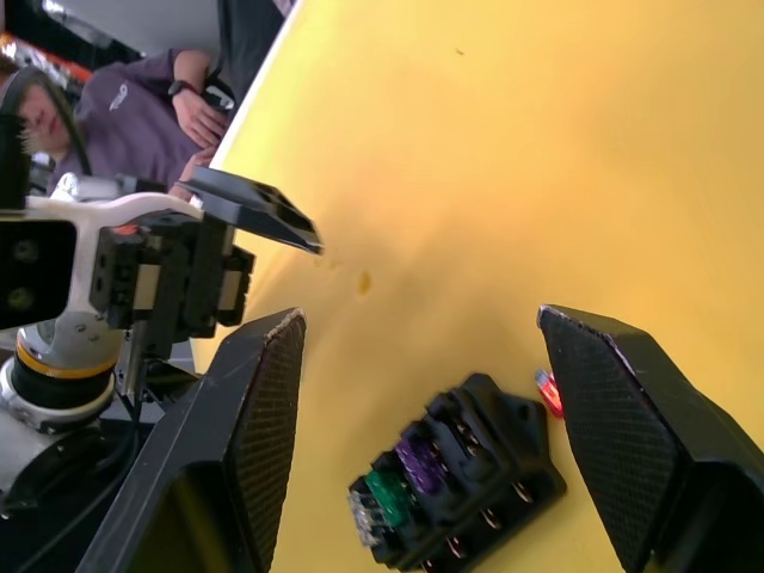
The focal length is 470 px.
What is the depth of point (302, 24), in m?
0.459
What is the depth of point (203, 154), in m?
1.165
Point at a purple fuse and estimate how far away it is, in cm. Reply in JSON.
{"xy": [414, 453], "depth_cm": 16.4}
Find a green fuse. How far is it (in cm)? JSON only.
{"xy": [386, 486], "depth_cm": 16.7}
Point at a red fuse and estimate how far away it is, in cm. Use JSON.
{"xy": [544, 390], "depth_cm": 16.0}
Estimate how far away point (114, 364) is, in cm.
29.7
